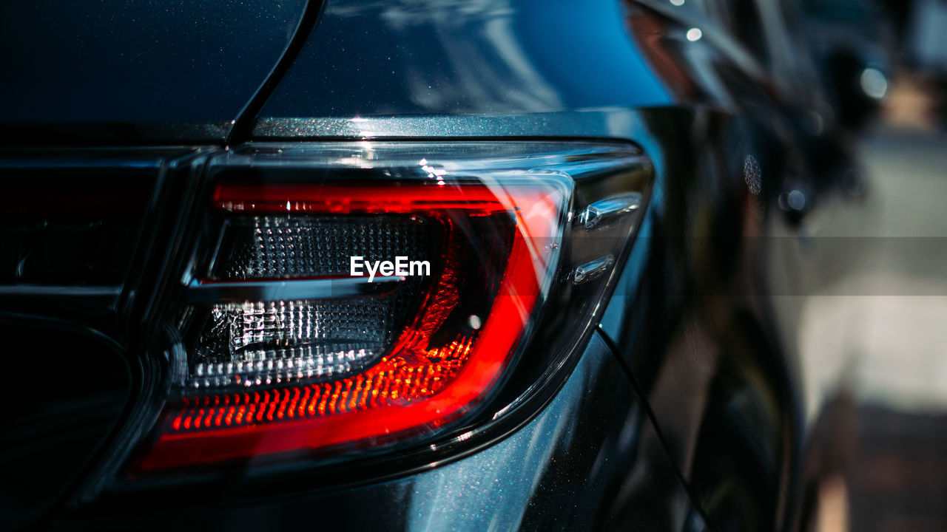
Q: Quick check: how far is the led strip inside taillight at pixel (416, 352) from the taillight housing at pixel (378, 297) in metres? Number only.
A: 0.047
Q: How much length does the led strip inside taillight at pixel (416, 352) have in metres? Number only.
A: 0.330
